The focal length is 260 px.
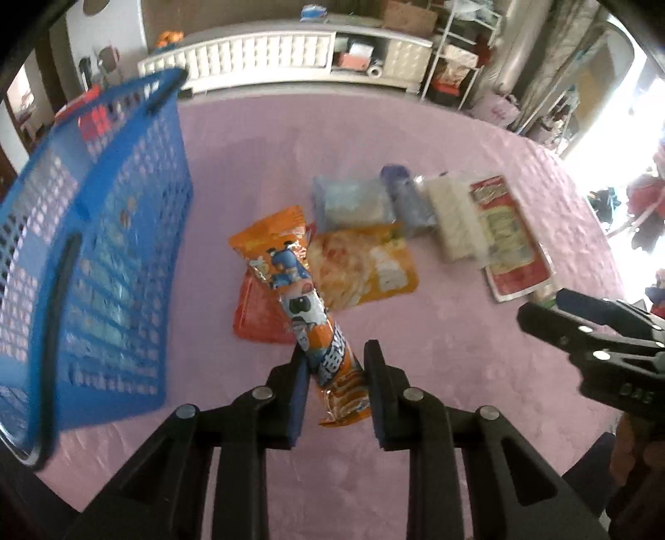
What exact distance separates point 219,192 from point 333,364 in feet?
0.65

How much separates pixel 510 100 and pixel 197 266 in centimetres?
187.5

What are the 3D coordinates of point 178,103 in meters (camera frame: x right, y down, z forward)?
(-0.939, -1.035, 1.014)

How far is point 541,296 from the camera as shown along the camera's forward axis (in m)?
0.20

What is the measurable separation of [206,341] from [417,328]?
155 millimetres

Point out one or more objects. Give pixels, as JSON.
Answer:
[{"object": "window", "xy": [622, 124]}]

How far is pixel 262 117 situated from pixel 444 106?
1.54 m

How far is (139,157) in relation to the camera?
0.09 metres

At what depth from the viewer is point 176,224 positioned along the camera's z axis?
6.60 inches

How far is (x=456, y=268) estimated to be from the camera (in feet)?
0.69

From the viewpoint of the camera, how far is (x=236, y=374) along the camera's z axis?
15.4 centimetres

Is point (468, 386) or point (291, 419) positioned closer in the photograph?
point (291, 419)

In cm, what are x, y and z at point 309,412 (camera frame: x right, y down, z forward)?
(-1.8, 8.8, 15.1)

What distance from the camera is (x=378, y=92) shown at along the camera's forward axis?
3.952ft

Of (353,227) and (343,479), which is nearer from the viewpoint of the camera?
(343,479)

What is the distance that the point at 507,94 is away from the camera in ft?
3.42

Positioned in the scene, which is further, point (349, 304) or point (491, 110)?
point (491, 110)

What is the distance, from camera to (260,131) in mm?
261
